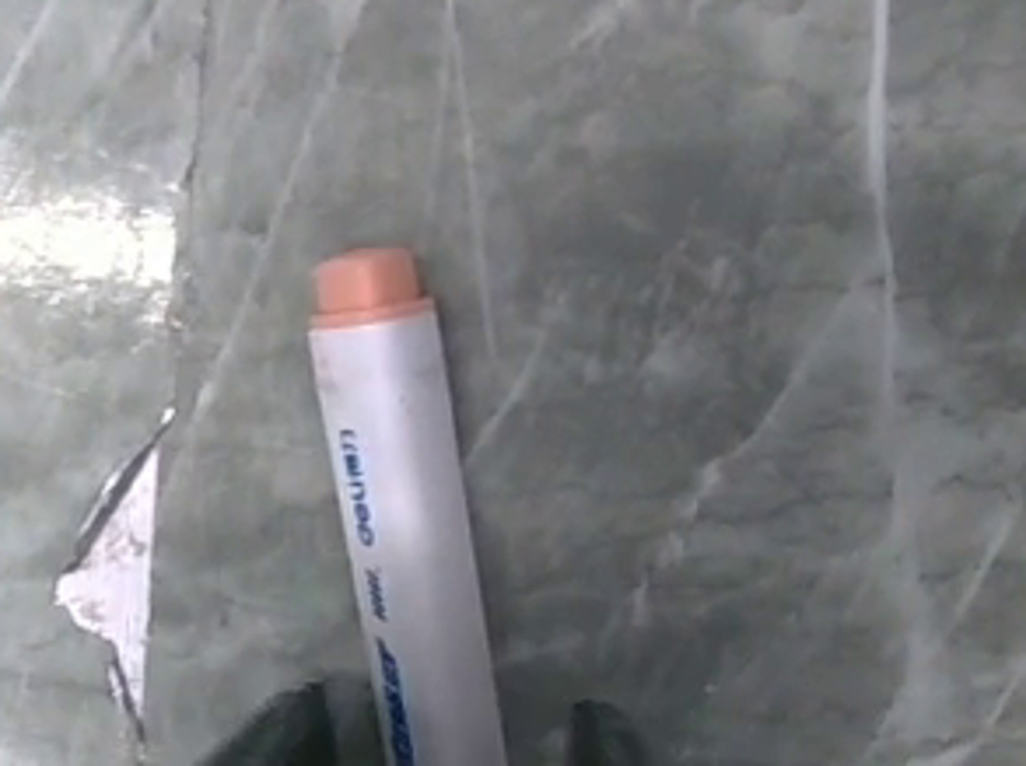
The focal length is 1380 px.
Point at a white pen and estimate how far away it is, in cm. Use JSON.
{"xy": [379, 355], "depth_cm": 13.6}
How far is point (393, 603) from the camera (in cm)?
14.6
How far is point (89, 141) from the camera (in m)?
0.139
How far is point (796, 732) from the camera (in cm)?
16.2
